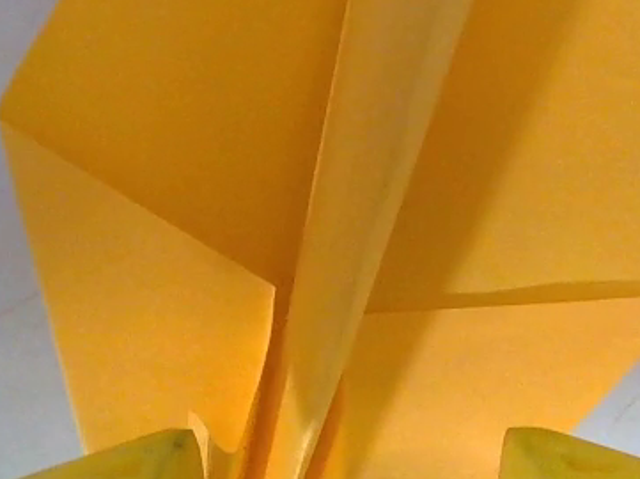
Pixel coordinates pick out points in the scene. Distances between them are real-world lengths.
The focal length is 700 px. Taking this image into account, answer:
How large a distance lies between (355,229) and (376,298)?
1.3 cm

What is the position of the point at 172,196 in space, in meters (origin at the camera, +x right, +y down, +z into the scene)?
(-0.023, -0.007, 0.112)

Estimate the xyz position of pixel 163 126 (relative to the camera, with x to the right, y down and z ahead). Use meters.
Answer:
(-0.025, -0.018, 0.112)

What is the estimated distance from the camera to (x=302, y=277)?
4.54 inches

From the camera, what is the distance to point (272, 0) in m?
0.113

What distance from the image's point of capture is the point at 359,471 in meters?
0.122

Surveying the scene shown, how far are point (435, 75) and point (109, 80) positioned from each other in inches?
2.10

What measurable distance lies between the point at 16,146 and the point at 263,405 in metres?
0.059

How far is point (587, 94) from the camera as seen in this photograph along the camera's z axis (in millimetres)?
121

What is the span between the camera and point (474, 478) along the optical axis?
0.129m

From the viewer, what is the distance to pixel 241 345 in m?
0.116

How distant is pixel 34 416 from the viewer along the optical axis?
0.420ft

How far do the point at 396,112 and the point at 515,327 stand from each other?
4.4 cm

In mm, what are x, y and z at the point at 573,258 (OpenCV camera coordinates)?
(46, 3, 124)

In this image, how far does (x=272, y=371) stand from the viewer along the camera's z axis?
0.383 ft

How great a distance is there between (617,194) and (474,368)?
0.041 m

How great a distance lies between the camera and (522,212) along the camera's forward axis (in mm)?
121

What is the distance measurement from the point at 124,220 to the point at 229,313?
23mm
